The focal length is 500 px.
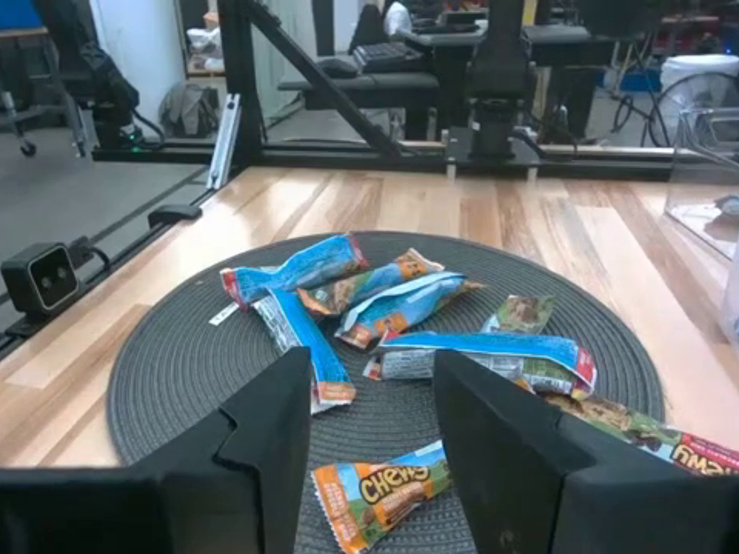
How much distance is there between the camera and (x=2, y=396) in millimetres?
310

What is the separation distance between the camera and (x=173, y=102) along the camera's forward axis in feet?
16.638

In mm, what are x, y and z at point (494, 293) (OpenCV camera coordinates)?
(102, 13, 423)

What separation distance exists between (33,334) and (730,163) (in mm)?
714

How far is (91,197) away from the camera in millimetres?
3248

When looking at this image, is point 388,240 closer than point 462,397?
No

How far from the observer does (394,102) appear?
124.0cm

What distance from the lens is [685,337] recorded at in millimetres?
374

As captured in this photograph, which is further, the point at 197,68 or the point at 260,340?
the point at 197,68

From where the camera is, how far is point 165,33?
4826 millimetres

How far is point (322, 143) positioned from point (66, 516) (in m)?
0.840

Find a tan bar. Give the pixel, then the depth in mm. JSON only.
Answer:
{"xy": [379, 490], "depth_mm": 238}

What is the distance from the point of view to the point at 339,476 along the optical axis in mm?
243

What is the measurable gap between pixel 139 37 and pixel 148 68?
286 mm

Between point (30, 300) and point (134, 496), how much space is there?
17.32 inches

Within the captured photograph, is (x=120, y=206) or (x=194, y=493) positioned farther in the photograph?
(x=120, y=206)

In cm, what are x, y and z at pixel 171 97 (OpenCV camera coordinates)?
(-206.6, -187.1, 504.9)

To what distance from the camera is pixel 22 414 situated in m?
0.299
